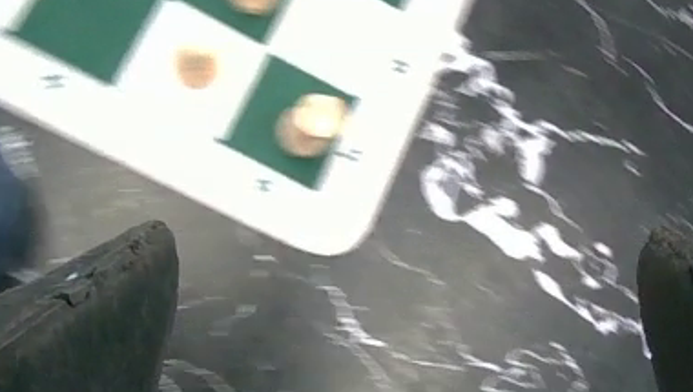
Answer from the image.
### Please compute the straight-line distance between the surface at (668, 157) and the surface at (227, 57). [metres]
About 0.176 metres

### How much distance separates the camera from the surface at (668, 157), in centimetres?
About 30.7 centimetres

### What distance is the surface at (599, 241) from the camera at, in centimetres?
About 29.5 centimetres

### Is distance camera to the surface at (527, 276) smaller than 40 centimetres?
Yes

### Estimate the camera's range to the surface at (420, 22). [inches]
About 11.3 inches

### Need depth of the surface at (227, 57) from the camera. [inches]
About 10.7 inches

